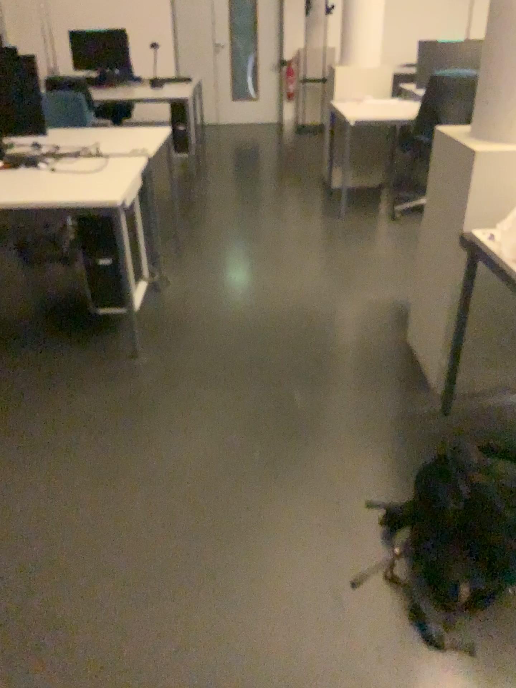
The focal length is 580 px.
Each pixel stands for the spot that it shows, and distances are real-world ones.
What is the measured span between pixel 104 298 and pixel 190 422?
81 centimetres

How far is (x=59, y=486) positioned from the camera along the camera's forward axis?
1.93 m

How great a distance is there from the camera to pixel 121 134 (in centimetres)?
372

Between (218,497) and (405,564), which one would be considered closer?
(405,564)

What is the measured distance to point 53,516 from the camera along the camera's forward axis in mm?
1820

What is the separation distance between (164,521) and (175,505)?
0.24ft

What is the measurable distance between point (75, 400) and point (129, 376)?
0.85 ft

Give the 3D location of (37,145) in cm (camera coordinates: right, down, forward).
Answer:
(-119, -104, 315)

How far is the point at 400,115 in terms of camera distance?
4613mm

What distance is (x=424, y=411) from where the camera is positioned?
2.29m

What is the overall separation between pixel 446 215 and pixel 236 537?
1415 millimetres

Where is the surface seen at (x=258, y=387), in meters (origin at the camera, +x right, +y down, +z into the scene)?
(0.00, 0.21, 2.46)

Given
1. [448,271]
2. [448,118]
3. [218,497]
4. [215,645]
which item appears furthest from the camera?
[448,118]

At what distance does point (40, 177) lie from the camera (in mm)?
2723

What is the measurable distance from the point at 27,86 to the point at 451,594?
2752 mm

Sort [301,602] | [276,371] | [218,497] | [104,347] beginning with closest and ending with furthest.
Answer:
1. [301,602]
2. [218,497]
3. [276,371]
4. [104,347]

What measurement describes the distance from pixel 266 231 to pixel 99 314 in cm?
167

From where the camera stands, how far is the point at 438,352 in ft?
7.91

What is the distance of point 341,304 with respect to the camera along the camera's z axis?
3.13 metres

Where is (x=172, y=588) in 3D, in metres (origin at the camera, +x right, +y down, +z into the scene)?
(-0.23, 0.69, 1.59)

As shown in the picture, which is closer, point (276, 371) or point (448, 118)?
point (276, 371)

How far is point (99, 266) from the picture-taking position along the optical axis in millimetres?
2646

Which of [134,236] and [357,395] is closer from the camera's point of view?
[357,395]
